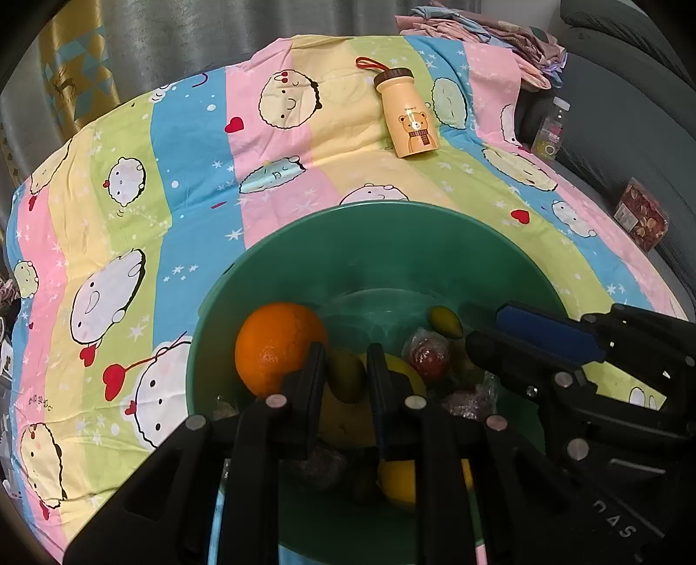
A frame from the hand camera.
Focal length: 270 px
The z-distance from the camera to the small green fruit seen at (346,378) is 11.8 centimeters.
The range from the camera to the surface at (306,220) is 16.8 centimeters.
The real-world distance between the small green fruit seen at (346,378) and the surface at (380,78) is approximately 39.6 centimeters.
